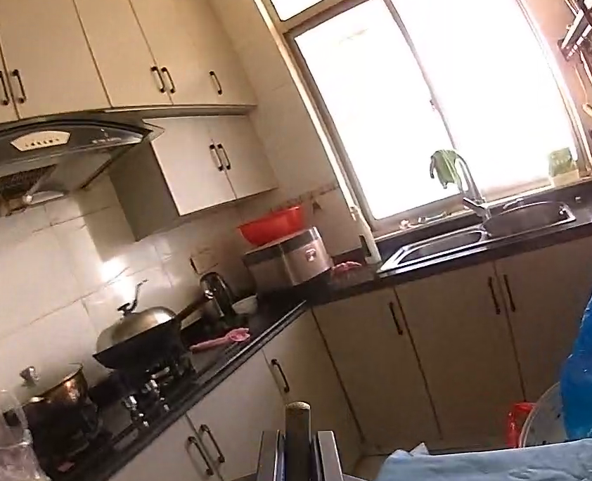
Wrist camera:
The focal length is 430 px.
I'd like the distance from the camera to point (58,24).
=> 1.2 m
In terms of distance to the camera, which is greater: point (207,144) or point (486,328)?
=> Point (207,144)
Distance of point (185,148) from the lens?
=> 1.7 m
Could you estimate how far point (402,207) is from the camera?
=> 2.1 m
How far is point (460,226) from where the picture was taken?
=> 1.8 m
What is the distance between the camera and point (368,428)?
=> 1.7 m
